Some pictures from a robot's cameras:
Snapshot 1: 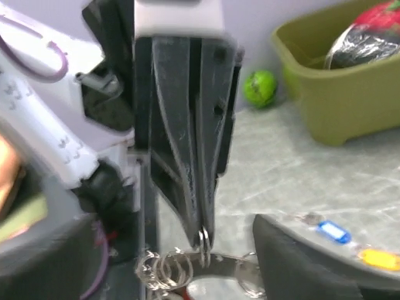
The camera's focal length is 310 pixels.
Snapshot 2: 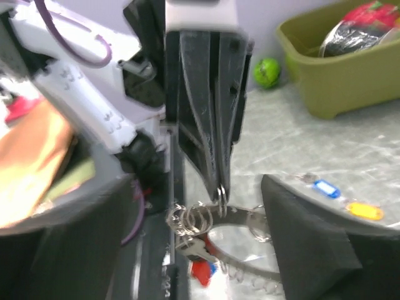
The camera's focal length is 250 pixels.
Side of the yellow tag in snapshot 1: right.
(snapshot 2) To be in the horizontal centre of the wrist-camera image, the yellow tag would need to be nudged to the left.
